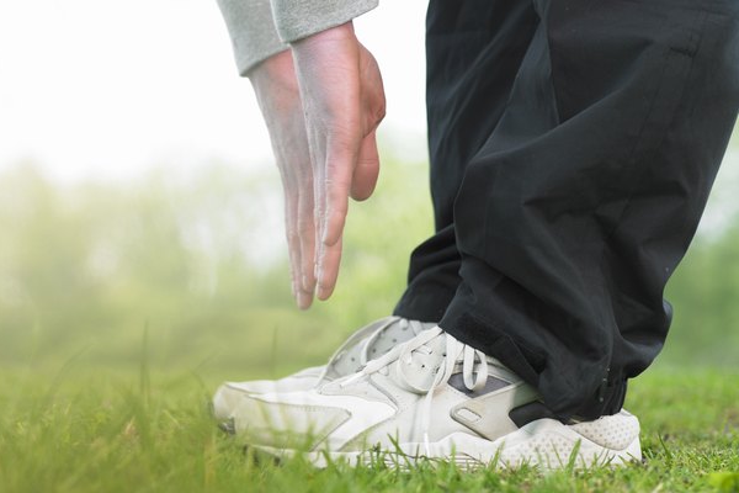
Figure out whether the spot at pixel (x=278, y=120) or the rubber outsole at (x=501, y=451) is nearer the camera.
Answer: The rubber outsole at (x=501, y=451) is closer.
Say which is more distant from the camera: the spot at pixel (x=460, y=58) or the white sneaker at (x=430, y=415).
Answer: The spot at pixel (x=460, y=58) is the farther one.
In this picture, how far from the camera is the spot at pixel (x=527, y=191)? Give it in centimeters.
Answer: The spot at pixel (x=527, y=191) sits about 90.9 cm away.
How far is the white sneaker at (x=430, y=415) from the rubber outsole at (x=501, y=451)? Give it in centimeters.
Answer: Close to 5.7 cm.
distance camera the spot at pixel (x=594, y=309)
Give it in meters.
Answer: Roughly 0.909 m.
